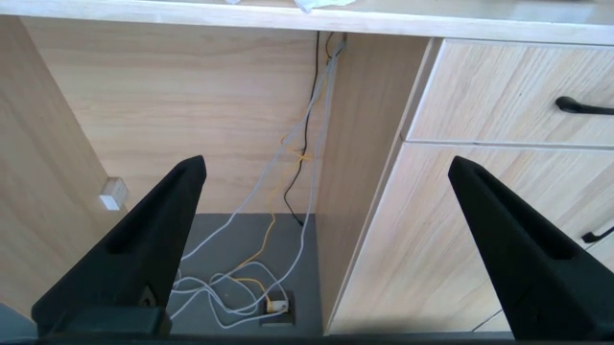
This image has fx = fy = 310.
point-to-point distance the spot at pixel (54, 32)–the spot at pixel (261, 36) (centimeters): 48.5
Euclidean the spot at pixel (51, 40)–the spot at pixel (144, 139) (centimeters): 32.5
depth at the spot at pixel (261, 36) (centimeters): 77.9
